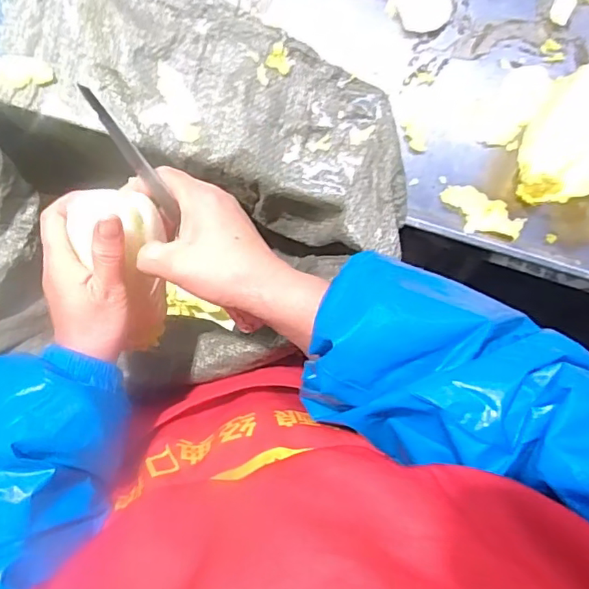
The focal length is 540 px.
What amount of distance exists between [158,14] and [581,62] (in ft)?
1.181

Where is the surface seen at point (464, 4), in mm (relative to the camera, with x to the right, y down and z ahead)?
(136, -241, 515)

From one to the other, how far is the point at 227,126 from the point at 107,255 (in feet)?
0.611

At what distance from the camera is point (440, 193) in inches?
20.30

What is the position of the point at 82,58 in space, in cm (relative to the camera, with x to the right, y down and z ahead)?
(-18.6, -20.3, 46.5)

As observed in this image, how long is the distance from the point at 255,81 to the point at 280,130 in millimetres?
45

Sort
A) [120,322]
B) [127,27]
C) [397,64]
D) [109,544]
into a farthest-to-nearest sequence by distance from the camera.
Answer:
[397,64] → [127,27] → [120,322] → [109,544]

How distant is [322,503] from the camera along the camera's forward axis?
0.726ft

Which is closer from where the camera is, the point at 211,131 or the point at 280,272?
the point at 280,272

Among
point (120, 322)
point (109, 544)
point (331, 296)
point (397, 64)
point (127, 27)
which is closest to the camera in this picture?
point (109, 544)

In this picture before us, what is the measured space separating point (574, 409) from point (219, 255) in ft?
0.683

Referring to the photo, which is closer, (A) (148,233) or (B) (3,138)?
(A) (148,233)

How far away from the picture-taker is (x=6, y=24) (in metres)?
0.450

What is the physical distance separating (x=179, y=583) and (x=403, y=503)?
0.323ft

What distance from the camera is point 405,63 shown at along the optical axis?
1.679 feet

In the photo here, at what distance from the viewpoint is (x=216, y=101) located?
481 mm

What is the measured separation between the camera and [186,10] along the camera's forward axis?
476 millimetres

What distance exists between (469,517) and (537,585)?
3.8 cm

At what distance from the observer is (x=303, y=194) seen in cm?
49.5

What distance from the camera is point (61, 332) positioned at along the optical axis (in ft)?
1.187

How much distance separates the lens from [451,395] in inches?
11.55

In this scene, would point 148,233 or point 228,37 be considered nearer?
point 148,233

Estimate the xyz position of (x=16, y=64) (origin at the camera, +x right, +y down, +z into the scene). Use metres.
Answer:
(-0.240, -0.196, 0.450)
